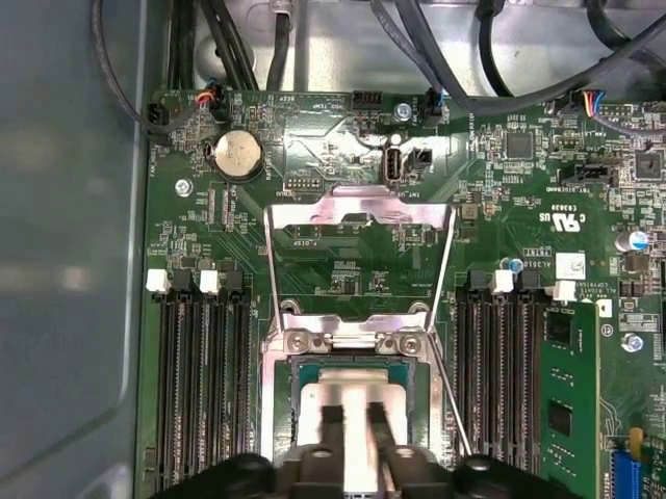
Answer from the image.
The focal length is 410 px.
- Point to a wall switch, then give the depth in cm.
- no wall switch visible
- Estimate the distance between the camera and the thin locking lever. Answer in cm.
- 15.7 cm
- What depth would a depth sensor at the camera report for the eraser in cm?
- eraser not visible
